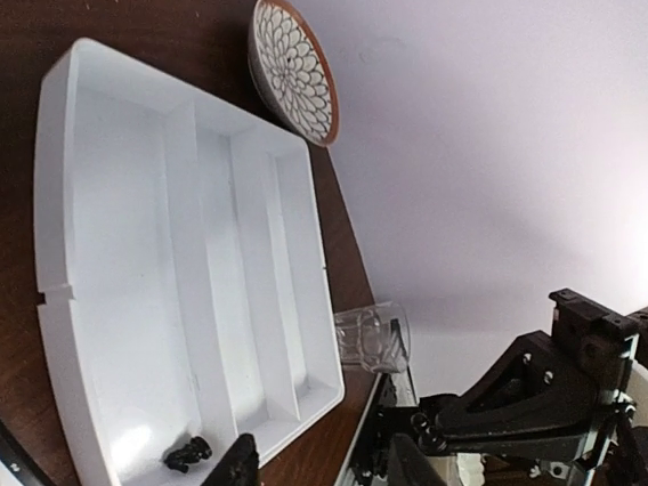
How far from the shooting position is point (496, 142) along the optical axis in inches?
20.66

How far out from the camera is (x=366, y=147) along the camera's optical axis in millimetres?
593

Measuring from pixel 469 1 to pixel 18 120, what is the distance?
573 millimetres

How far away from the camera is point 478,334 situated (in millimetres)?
634

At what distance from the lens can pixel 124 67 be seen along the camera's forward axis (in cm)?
19.3

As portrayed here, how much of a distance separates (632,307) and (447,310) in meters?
0.341

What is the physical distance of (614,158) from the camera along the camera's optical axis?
18.05 inches

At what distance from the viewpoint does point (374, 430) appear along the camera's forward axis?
1.661 feet

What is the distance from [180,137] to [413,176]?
1.350 ft

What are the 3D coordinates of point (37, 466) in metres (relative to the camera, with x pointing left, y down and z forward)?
(0.135, 0.104, 0.124)

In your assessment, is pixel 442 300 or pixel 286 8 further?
pixel 442 300

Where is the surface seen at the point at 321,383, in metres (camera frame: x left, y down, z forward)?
(0.003, 0.145, 0.377)

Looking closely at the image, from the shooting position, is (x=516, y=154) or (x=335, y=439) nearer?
(x=335, y=439)

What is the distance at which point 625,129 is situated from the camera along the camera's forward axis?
0.438m

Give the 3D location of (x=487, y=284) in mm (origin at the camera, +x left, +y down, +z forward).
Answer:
(-274, 68, 602)

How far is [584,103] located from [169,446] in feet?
2.106

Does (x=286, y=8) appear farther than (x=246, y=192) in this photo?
Yes

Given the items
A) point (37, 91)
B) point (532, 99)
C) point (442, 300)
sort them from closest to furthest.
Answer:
1. point (37, 91)
2. point (532, 99)
3. point (442, 300)

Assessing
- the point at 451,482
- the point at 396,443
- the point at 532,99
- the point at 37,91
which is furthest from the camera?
the point at 451,482

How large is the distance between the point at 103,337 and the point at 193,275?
7.5 cm

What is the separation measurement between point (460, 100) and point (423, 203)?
17.1 cm

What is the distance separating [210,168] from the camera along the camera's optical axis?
1.010 feet

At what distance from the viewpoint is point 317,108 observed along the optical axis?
1.658ft
